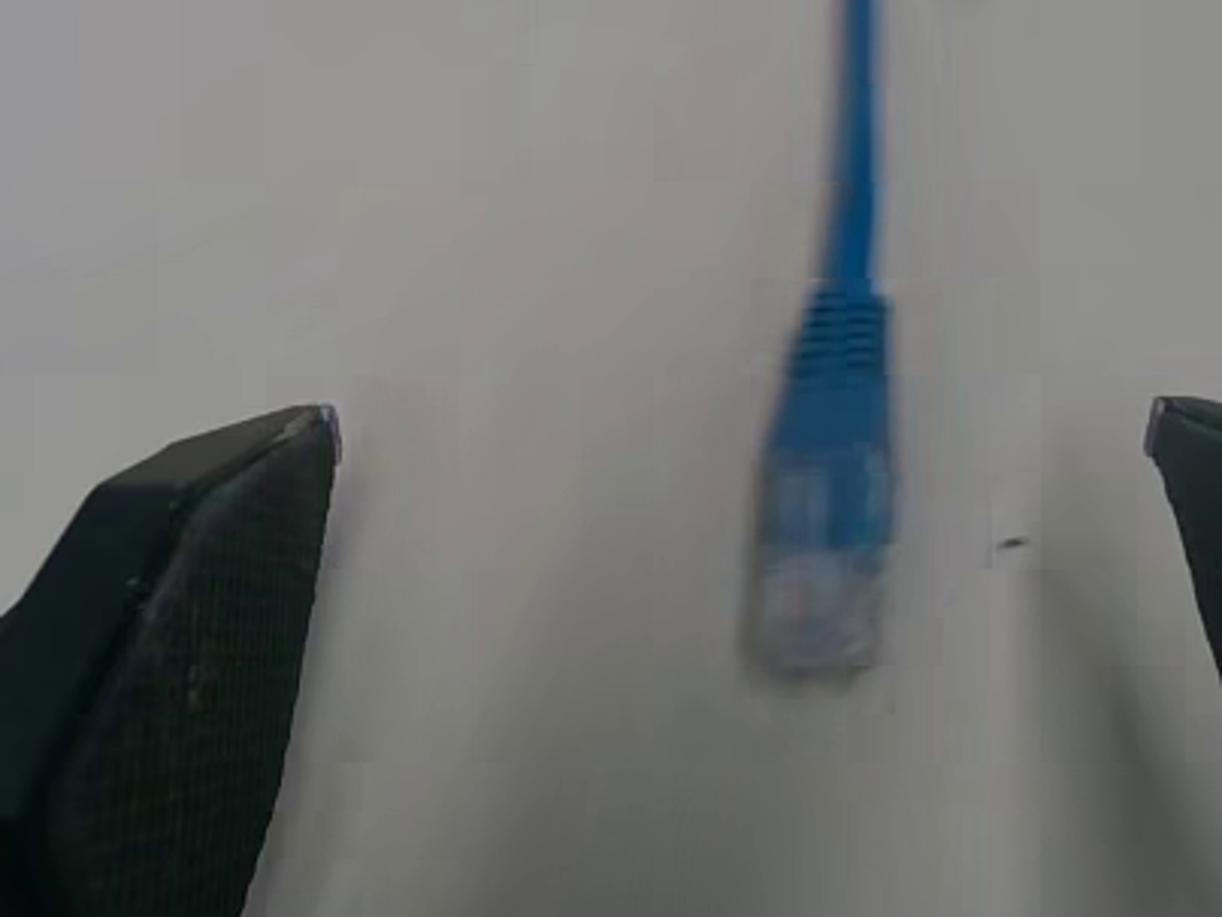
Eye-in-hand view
1. The plug width? Use cm. Format: JSON
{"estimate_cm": 1.4}
2. Give the depth of the plug relative to the camera. Use cm. Format: JSON
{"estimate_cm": 12.2}
